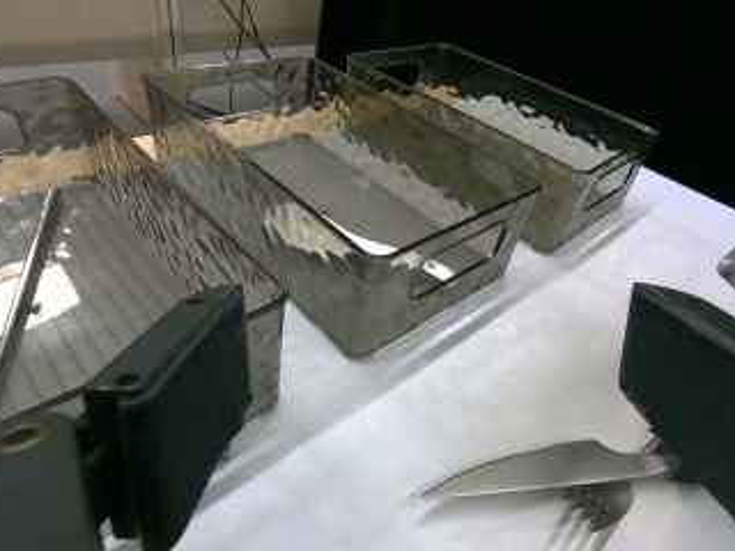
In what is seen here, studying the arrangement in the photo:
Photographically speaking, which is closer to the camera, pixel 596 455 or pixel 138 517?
pixel 138 517

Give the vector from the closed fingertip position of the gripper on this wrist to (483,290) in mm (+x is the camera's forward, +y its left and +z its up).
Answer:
(236, -66, -3)

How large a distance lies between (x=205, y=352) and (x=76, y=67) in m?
1.647

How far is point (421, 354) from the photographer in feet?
0.968

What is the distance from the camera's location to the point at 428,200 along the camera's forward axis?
40.6 centimetres

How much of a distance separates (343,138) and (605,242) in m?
0.253

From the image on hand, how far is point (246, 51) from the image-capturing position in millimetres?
1660

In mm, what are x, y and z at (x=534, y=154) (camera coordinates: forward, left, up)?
(366, -125, 90)

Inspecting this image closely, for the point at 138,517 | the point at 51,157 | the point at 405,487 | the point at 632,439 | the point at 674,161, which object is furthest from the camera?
the point at 674,161

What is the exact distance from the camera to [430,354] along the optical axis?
296 millimetres

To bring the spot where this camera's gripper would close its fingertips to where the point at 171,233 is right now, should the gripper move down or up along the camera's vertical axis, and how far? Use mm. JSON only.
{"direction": "up", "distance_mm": 32}

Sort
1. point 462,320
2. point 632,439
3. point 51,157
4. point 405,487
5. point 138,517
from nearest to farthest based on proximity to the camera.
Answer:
point 138,517, point 405,487, point 632,439, point 462,320, point 51,157

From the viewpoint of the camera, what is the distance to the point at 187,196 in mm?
264

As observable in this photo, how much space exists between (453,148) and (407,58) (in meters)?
0.221

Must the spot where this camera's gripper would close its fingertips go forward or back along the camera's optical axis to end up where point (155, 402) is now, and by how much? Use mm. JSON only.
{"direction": "back", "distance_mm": 48}

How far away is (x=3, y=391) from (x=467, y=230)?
0.795ft

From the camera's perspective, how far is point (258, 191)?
29.6cm

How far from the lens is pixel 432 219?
0.406 metres

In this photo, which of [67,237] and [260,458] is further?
[67,237]

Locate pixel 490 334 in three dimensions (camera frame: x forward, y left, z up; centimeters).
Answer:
(31.6, -7.9, -3.8)

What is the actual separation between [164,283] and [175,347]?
255 millimetres

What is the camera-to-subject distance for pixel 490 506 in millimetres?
228

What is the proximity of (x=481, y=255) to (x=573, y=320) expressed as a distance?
7.7 cm

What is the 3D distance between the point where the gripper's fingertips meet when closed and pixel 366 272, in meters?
0.132

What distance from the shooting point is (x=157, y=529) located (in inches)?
2.73

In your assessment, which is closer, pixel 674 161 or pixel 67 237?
pixel 67 237

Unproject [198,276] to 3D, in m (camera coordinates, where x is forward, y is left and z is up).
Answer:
(0.286, 0.094, -0.001)
